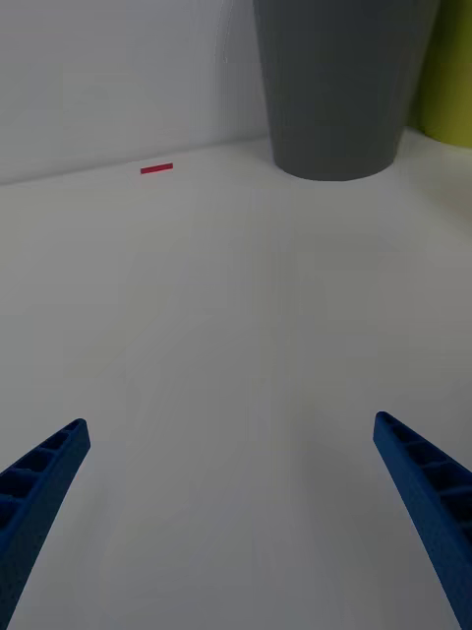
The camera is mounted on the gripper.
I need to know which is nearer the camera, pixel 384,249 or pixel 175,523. pixel 175,523
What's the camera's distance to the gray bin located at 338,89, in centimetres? 38
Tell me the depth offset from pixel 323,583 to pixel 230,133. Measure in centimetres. 40
